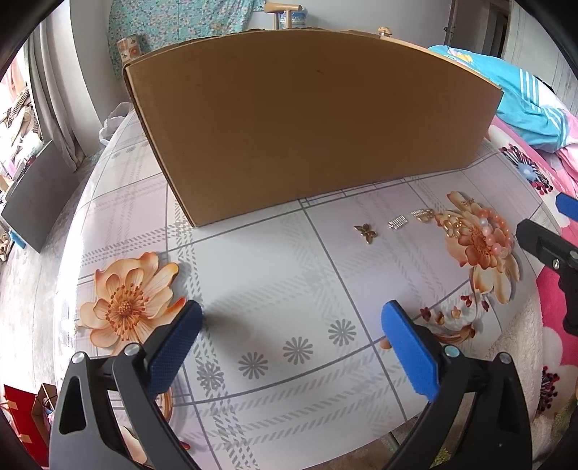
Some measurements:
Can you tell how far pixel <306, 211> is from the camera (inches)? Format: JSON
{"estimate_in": 6.0}
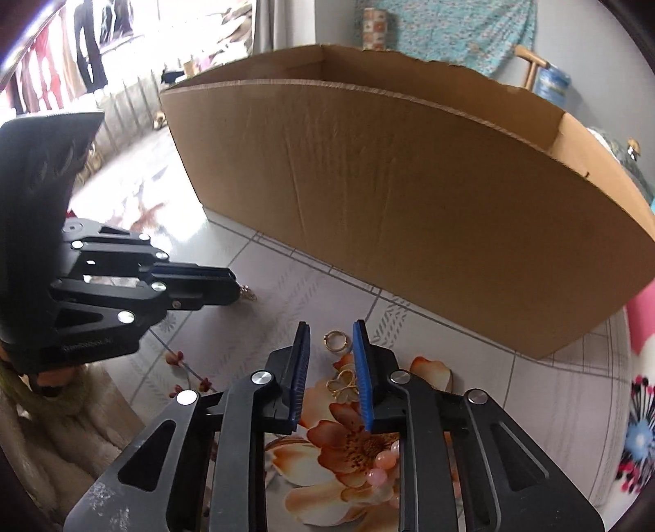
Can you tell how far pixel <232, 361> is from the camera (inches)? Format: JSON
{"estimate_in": 5.0}
